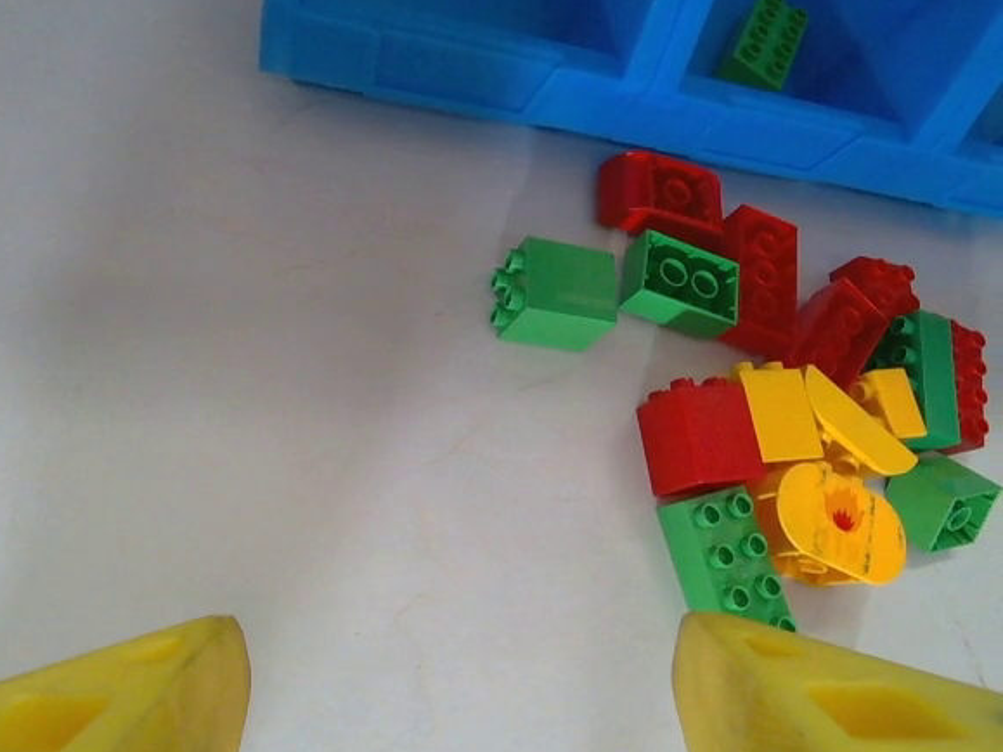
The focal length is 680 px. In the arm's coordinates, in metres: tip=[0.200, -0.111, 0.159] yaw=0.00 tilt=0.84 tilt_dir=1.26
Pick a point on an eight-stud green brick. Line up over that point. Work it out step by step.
Eight-stud green brick: at (763, 58)
Going straight down, the gripper lands at: (319, 643)
Gap right in the picture ≈ 0.212 m
Gap up in the picture ≈ 0.289 m
Picture right, in the arm's axes = (cos(yaw), sin(yaw)) = (cos(0.00), sin(0.00)) = (1.000, 0.000)
Picture up, in the arm's axes = (-sin(yaw), cos(yaw)) = (0.000, 1.000)
Move = gap right × picture right + gap up × picture up = 0.212 × (1.000, 0.000) + 0.289 × (0.000, 1.000) = (0.212, 0.289) m
New position = tip + move = (0.200, -0.111) + (0.212, 0.289) = (0.412, 0.178) m
Length of the move = √(0.212² + 0.289²) = 0.358 m
Lined up before the move (within 0.02 m)? 0.358 ≥ 0.02, so no
